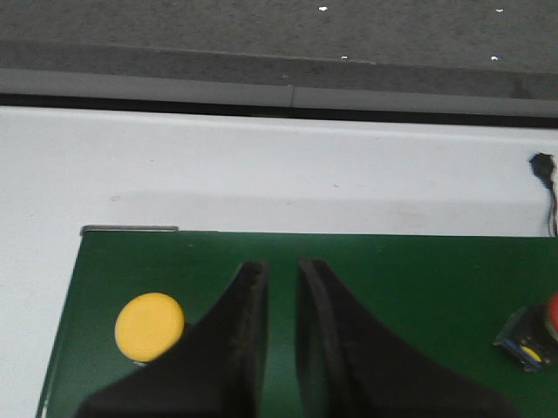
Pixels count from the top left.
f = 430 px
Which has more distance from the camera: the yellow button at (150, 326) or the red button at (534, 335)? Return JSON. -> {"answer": "red button"}
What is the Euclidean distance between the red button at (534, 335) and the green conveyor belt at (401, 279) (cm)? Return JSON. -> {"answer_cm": 9.8}
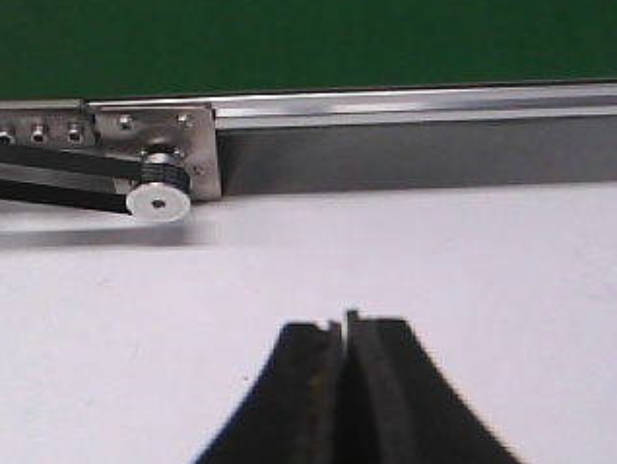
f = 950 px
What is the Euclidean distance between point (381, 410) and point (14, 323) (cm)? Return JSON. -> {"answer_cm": 35.3}
